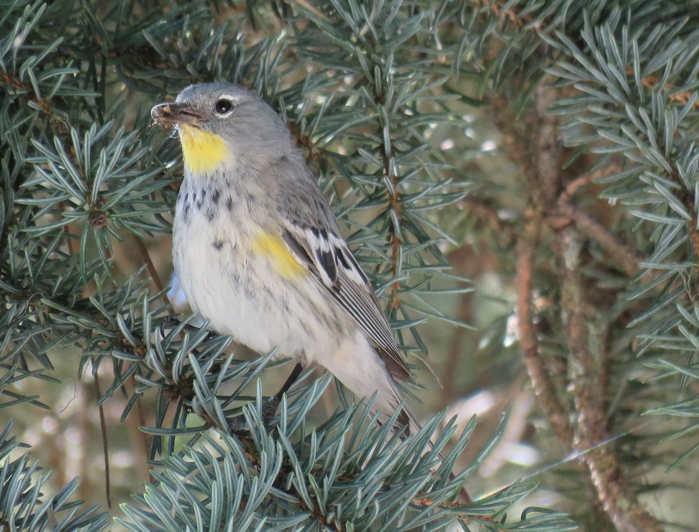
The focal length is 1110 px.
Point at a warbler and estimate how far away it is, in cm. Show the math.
Pixel: (274, 248)
Edge pixels: (179, 94), (408, 429)
Span in pixels = √((408 − 179)² + (429 − 94)²) = 406 px
Actual span ≈ 11.8 cm
Depth = focal length × actual span / span in pixels = 1110 × 11.8 / 406 = 32.3 cm
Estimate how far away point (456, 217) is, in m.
0.34
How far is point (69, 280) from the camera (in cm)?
25.5
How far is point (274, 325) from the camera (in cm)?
31.7
